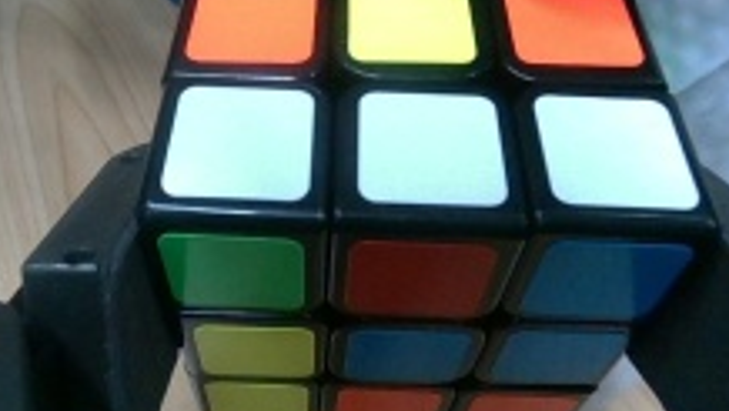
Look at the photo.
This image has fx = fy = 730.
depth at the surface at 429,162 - 2.9 inches
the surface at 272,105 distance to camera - 2.9 inches
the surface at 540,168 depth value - 2.9 inches
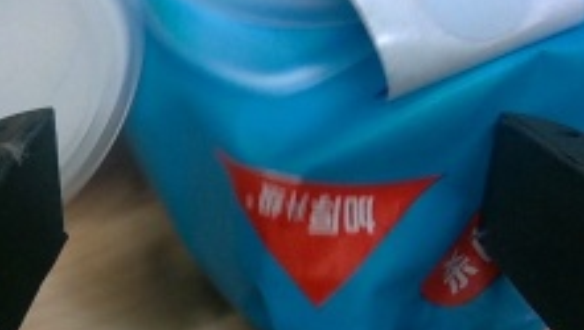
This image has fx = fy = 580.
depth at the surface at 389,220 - 3.7 inches
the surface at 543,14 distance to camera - 3.7 inches
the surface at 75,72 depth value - 4.6 inches
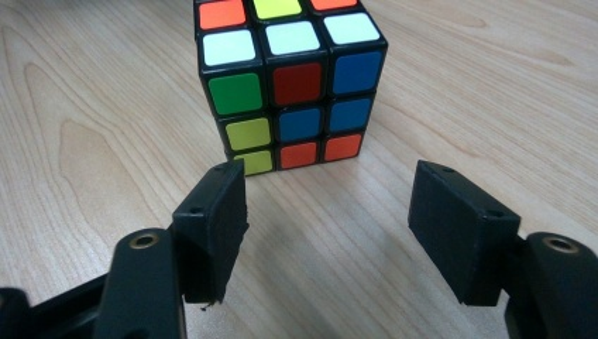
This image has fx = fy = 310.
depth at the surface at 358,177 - 5.1 inches
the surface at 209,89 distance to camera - 3.4 inches
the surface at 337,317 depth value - 4.0 inches
